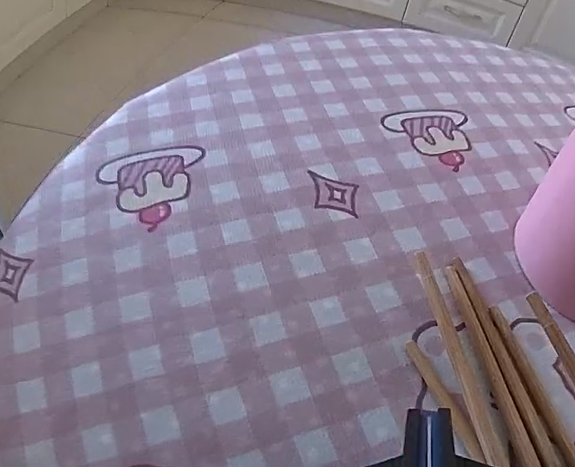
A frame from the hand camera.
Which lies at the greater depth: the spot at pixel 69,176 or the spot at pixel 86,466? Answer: the spot at pixel 69,176
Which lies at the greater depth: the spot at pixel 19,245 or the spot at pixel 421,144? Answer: the spot at pixel 421,144
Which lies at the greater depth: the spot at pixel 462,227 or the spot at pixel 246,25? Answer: the spot at pixel 246,25
